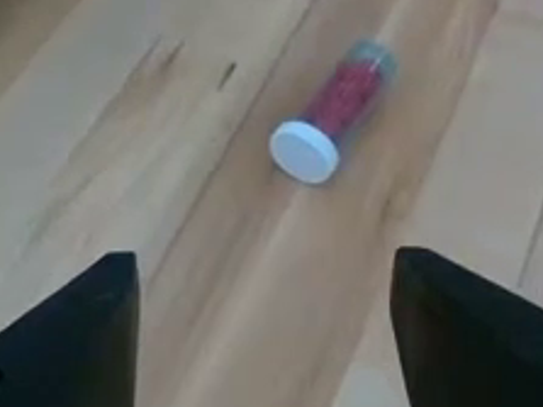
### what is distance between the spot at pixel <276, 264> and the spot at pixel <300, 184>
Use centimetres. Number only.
3.7

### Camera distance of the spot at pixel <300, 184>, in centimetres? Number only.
31.5

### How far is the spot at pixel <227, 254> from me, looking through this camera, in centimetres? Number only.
29.6

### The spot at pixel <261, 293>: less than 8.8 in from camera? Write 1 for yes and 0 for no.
0

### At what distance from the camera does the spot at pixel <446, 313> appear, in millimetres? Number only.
91

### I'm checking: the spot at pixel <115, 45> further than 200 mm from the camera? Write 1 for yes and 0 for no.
1

